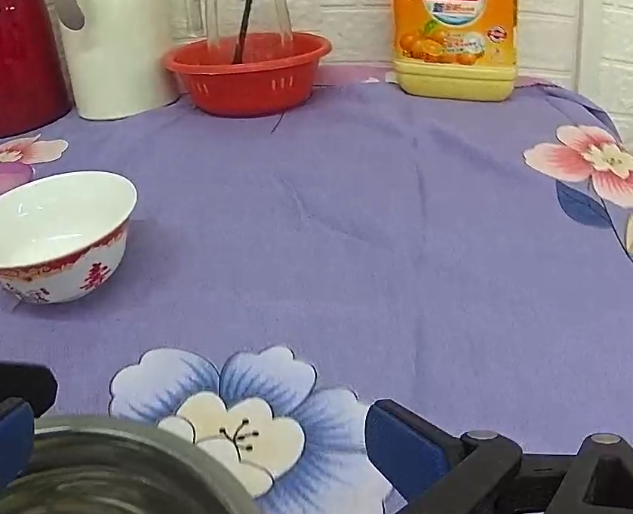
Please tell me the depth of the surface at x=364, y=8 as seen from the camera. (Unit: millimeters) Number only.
678

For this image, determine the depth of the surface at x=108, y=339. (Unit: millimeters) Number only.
296

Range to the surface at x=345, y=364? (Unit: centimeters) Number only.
27.8

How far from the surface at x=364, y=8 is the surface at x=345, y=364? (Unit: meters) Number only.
0.549

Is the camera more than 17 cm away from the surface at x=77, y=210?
yes

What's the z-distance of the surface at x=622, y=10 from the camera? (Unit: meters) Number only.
0.634

